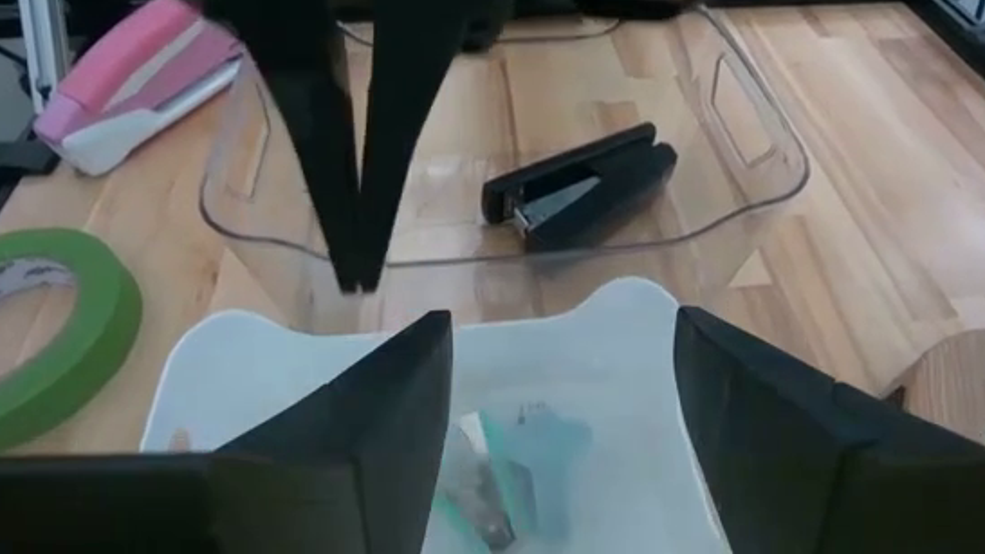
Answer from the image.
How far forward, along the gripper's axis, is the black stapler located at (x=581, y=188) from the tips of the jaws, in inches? Approx. 9.2 in.
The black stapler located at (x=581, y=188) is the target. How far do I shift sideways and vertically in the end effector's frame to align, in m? Right: 0.030 m, down: 0.040 m.
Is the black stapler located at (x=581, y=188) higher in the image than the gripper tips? Yes.
